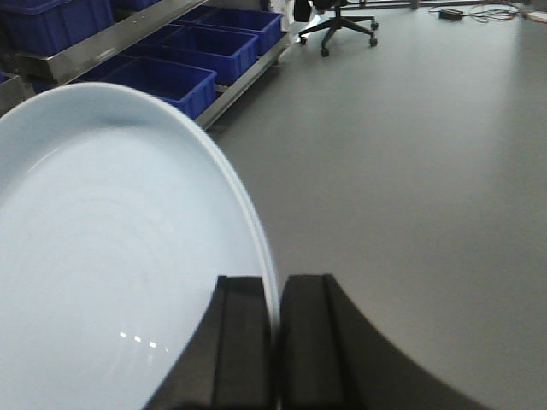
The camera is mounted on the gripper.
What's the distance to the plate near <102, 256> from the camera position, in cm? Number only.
17.6
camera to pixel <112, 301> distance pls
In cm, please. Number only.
17.2
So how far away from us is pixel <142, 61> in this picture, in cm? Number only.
231.7
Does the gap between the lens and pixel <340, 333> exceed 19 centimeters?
no
